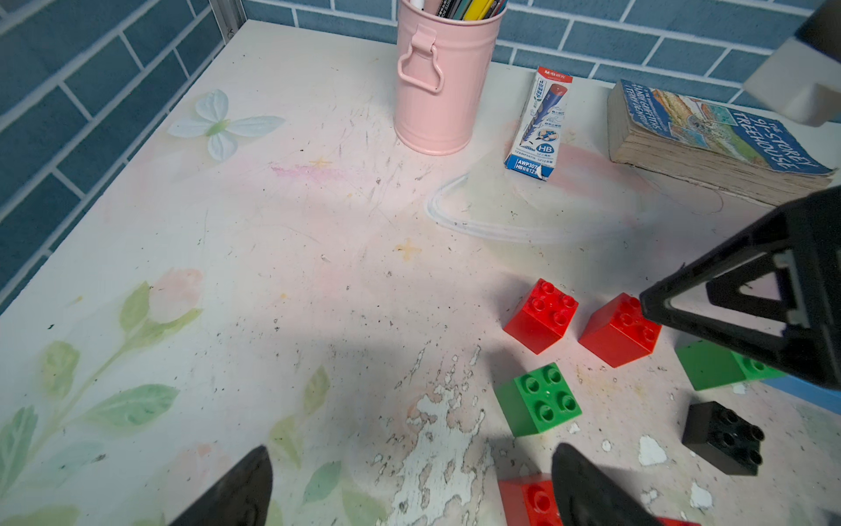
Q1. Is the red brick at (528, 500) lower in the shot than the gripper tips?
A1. Yes.

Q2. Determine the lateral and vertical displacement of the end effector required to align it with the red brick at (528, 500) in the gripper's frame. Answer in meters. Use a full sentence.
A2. Move 0.063 meters right and 0.082 meters down to align with the red brick at (528, 500).

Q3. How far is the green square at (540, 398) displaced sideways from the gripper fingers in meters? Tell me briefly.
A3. It comes to 0.080 meters right.

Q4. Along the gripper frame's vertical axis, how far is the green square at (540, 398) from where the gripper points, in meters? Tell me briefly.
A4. It's 0.055 meters down.

